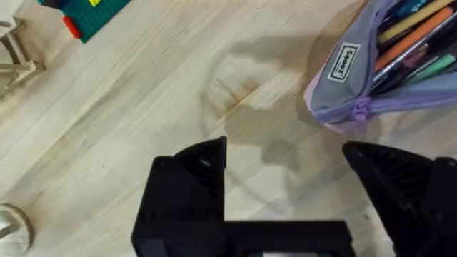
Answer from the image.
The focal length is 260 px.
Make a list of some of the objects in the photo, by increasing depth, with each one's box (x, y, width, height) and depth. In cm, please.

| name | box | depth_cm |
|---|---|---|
| purple gray pencil case | [304, 0, 153, 133] | 25.9 |
| orange pencil | [375, 6, 80, 65] | 25.9 |
| yellow pencil | [378, 0, 77, 44] | 26.6 |
| green pen | [406, 54, 51, 30] | 26.7 |
| silver pen | [373, 12, 84, 73] | 26.9 |
| green cutting mat | [61, 0, 70, 43] | 36.9 |

